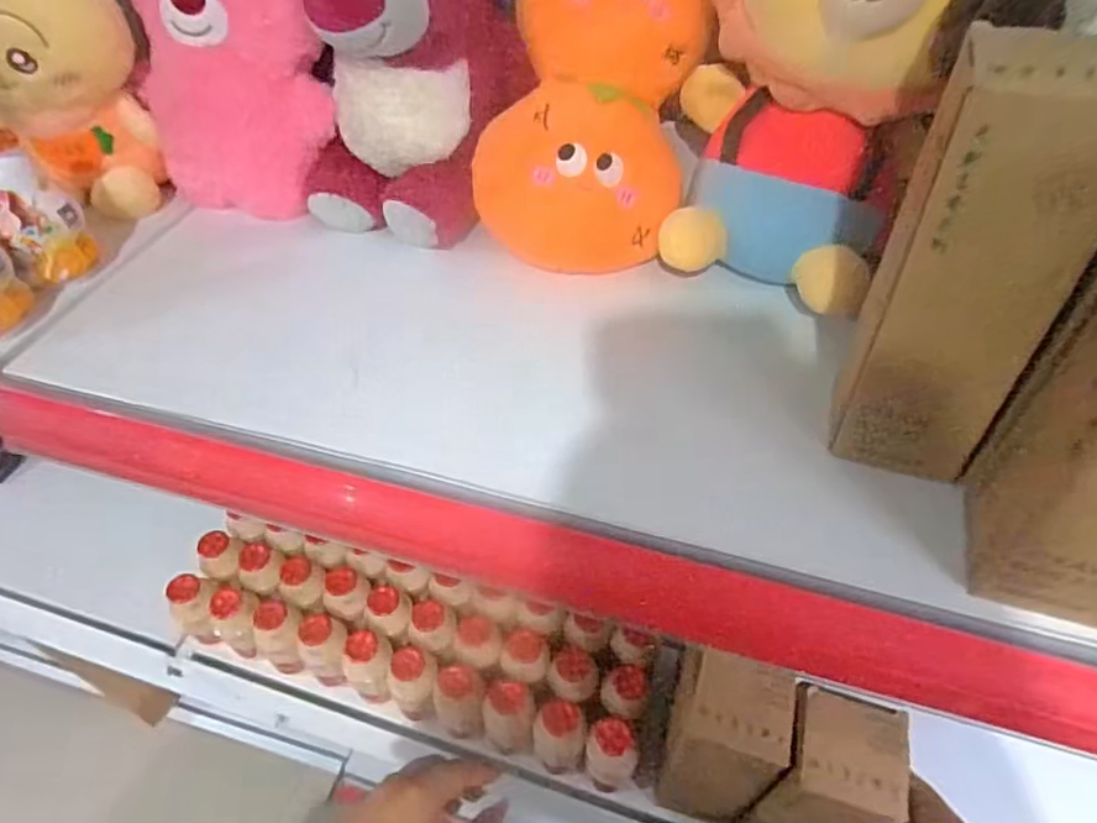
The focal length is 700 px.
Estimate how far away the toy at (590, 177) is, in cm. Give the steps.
Opposite edges: (472, 177), (682, 177)
Actual span ~ 14.7 cm
Span in the image = 682 - 472 = 210 px
Distance from the camera = focal length * actual span / span in the image = 700 * 14.7 / 210 = 49.0 cm
